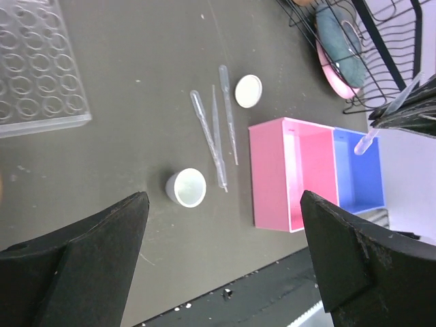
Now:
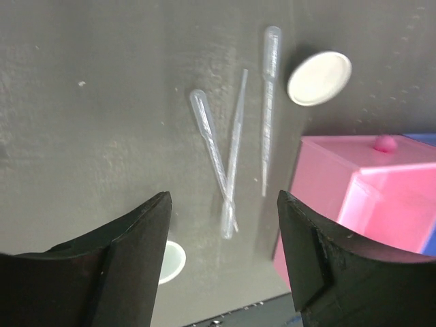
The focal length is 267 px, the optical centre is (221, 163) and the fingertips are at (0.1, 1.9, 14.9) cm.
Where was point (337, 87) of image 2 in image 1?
[258, 95]
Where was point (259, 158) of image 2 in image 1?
[229, 137]
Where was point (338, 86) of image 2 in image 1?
[258, 95]
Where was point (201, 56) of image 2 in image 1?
[192, 77]
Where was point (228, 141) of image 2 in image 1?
[211, 122]
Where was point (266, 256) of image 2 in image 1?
[249, 222]
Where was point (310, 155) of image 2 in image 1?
[256, 133]
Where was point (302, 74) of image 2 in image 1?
[240, 87]
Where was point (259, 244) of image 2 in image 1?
[242, 209]
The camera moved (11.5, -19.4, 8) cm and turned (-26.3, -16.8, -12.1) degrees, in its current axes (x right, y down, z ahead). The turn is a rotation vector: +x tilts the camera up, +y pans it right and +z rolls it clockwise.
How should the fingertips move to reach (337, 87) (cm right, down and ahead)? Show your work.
Same point in image 1: (258, 95)
Lens distortion: small
Without the rotation = (258, 95) rotated by (26.3, 16.8, 12.1) degrees = (405, -60)
Parallax in y = -60 - 87 = -147 px
Pixels from centre = -60 - 163 = -223 px
Depth = (focal length * move down - pixels from centre * move ahead) / parallax = (267 * (-19.4) - (-223) * 8) / (-147) = (-5179.8 - (-1784)) / (-147) = -3395.8 / (-147) = 23.1 cm
Right of the camera = (x - centre x) * depth / focal length = (337 - 221) * 23.1 / 267 = 10.0 cm
Down from the camera = (y - centre y) * depth / focal length = (87 - 163) * 23.1 / 267 = -6.6 cm
From the fingertips = (right, down, depth) - fingertips = (10.0, -6.6, 23.1) - (0.1, 1.9, 14.9) = (9.9, -8.5, 8.2) cm
Would the fingertips close on that exact spot? no
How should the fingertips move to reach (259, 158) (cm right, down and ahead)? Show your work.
Same point in image 1: (229, 137)
Lens distortion: small
Without the rotation = (229, 137) rotated by (26.3, 16.8, 12.1) degrees = (342, 3)
Parallax in y = 3 - 158 = -155 px
Pixels from centre = 3 - 163 = -160 px
Depth = (focal length * move down - pixels from centre * move ahead) / parallax = (267 * (-19.4) - (-160) * 8) / (-155) = (-5179.8 - (-1280)) / (-155) = -3899.8 / (-155) = 25.2 cm
Right of the camera = (x - centre x) * depth / focal length = (259 - 221) * 25.2 / 267 = 3.6 cm
Down from the camera = (y - centre y) * depth / focal length = (158 - 163) * 25.2 / 267 = -0.5 cm
From the fingertips = (right, down, depth) - fingertips = (3.6, -0.5, 25.2) - (0.1, 1.9, 14.9) = (3.5, -2.4, 10.3) cm
Would the fingertips close on that exact spot? no
